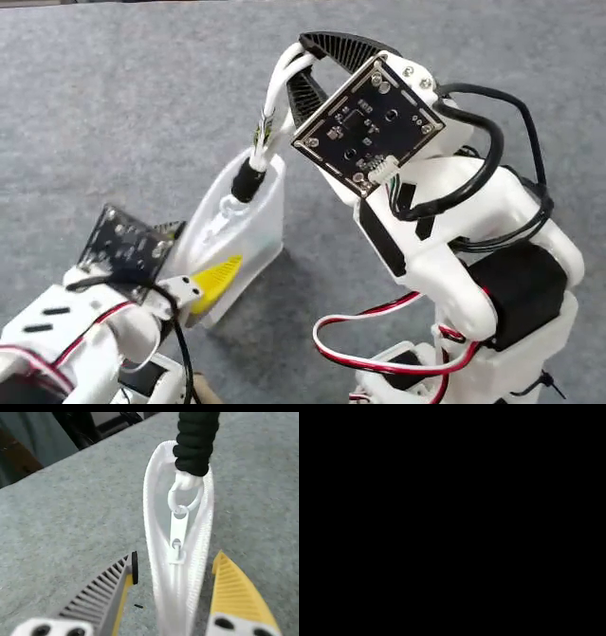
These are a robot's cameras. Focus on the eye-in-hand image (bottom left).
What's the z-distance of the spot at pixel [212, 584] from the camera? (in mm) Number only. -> 295
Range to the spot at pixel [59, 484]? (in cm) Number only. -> 45.4
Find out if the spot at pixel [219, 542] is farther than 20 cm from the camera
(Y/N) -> Y
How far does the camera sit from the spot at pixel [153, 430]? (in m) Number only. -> 0.505
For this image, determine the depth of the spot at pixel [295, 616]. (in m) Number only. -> 0.261
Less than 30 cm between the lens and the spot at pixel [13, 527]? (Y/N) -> N
